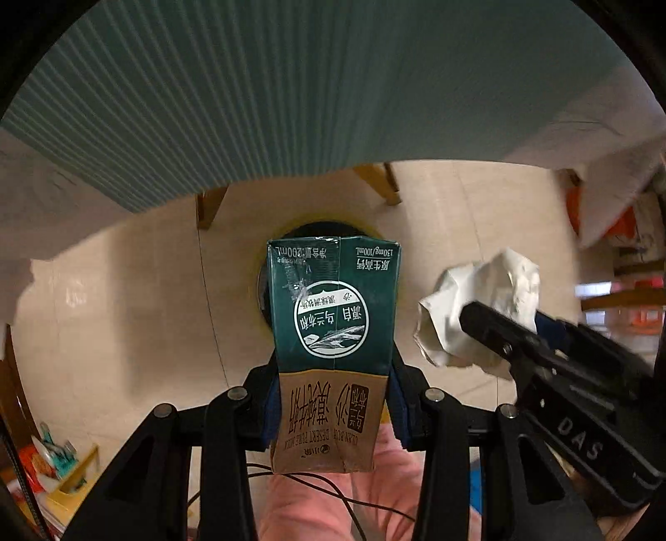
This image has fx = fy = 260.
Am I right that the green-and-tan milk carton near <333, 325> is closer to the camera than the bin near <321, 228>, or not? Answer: Yes
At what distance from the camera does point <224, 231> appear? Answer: That's 24.1 inches.
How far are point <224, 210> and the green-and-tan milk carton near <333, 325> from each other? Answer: Just about 24.6 inches.
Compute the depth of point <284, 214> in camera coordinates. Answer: 24.6 inches or so.
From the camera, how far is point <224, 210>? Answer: Looks like 24.1 inches.
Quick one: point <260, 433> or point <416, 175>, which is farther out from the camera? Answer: point <416, 175>
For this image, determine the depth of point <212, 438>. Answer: Its depth is about 2.2 inches.
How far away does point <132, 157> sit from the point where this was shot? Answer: 2.5 inches.
